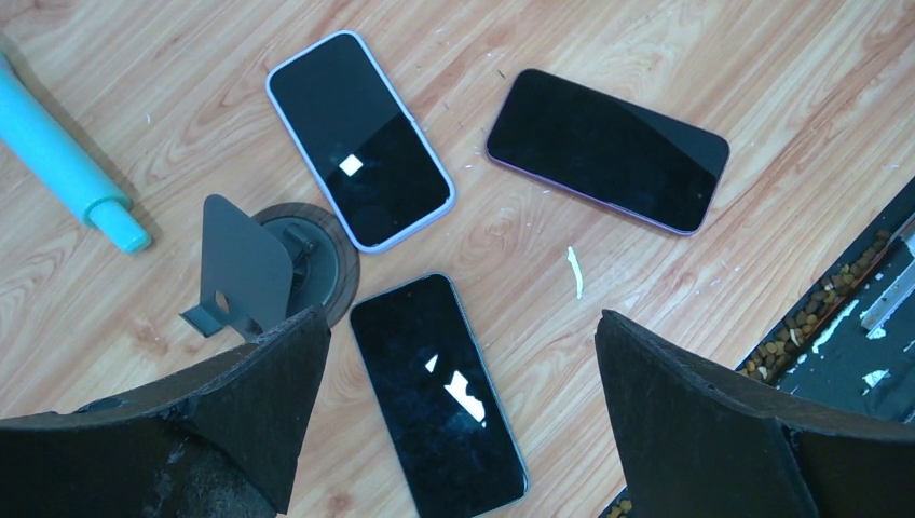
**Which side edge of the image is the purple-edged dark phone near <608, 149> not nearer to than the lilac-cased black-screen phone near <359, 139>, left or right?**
Left

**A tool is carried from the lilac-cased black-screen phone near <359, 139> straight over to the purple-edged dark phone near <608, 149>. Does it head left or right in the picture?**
Right

